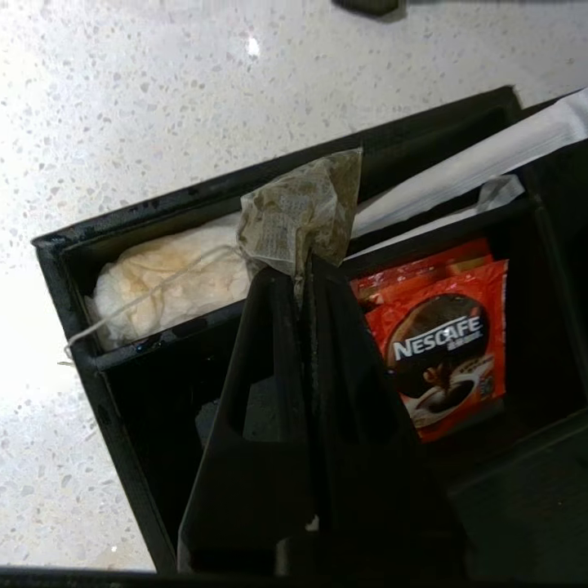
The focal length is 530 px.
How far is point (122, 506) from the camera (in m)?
0.213
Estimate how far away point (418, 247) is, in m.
0.171
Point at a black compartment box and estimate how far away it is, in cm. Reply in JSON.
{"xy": [114, 393], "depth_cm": 14.6}
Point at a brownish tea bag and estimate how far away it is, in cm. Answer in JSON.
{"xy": [302, 212], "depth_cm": 13.6}
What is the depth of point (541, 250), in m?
0.179
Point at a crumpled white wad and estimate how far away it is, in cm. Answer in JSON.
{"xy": [160, 272], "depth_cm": 15.1}
